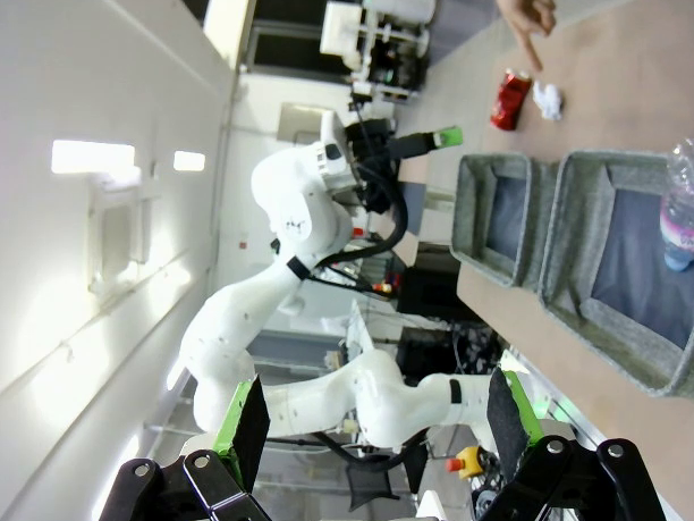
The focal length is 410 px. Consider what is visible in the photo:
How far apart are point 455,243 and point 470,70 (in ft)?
9.327

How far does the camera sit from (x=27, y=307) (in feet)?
5.410

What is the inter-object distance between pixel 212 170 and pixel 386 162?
4.586 m

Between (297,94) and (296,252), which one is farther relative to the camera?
(297,94)

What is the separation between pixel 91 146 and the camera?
214.4 centimetres

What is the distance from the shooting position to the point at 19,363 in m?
1.566

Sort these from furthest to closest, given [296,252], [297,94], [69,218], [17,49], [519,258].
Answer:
1. [297,94]
2. [69,218]
3. [17,49]
4. [296,252]
5. [519,258]

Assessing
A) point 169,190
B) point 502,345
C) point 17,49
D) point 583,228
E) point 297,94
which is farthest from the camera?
point 297,94

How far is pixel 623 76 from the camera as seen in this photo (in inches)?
17.96

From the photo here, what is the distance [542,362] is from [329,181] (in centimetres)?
45.0

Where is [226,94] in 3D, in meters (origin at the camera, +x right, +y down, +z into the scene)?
(-1.495, -2.076, 4.779)

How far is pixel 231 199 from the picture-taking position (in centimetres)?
528.8

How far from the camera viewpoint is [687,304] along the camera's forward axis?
1.103 ft

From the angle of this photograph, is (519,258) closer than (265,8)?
Yes

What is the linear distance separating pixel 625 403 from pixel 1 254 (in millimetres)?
2196

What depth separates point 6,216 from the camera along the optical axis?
57.20 inches

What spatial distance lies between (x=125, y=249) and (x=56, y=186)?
3.264 feet

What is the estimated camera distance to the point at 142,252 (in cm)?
302.0

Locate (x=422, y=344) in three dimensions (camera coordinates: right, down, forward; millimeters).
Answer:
(530, 586, 2850)

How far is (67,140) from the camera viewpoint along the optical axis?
1885 mm

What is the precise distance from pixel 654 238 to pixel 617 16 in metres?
0.345

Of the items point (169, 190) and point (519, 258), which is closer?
point (519, 258)

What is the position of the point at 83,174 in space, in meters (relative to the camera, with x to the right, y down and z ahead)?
(-1.567, -0.530, 2.105)
